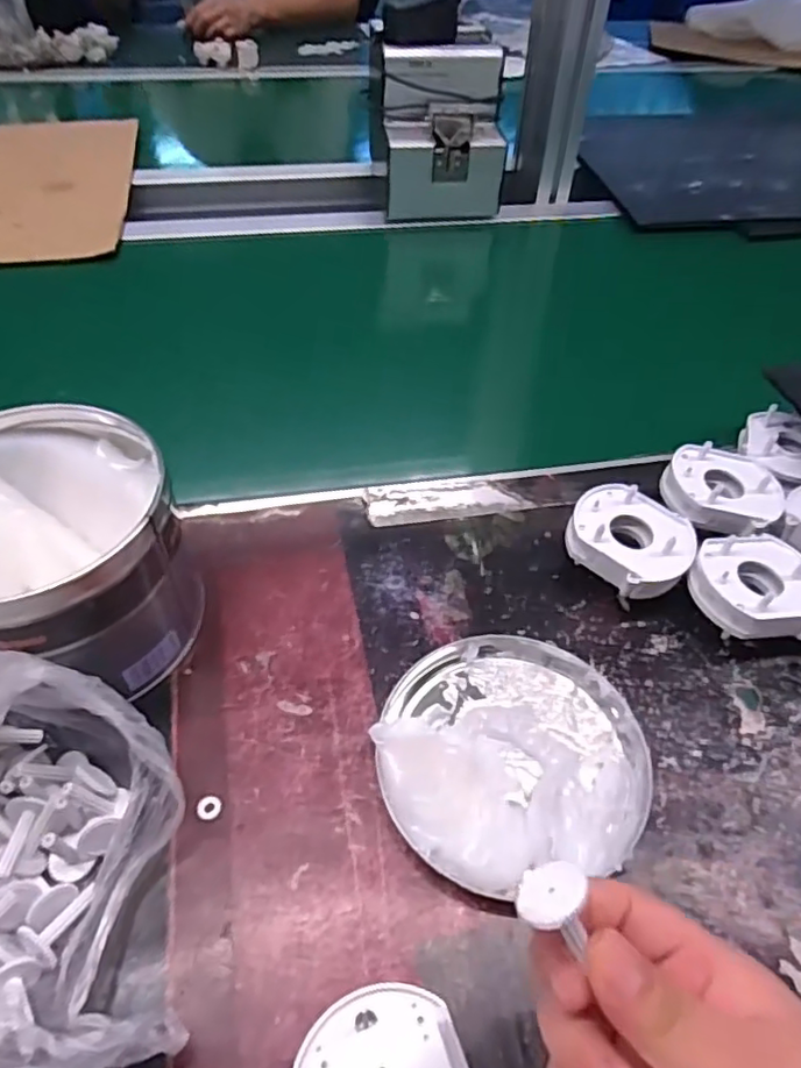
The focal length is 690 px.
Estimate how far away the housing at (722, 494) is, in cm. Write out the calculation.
Edge pixels: (665, 468), (781, 518)
Actual size: about 7.9 cm
Size in pixels = sqrt((781 - 665)^2 + (518 - 468)^2) = 126 px
Distance from the camera = focal length * actual size / size in pixels = 690 * 7.9 / 126 = 43.3 cm
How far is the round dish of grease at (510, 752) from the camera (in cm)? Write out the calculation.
Edge pixels: (376, 768), (653, 768)
Actual size: about 13.4 cm
Size in pixels = 653 - 376 = 277 px
Distance from the camera = focal length * actual size / size in pixels = 690 * 13.4 / 277 = 33.4 cm
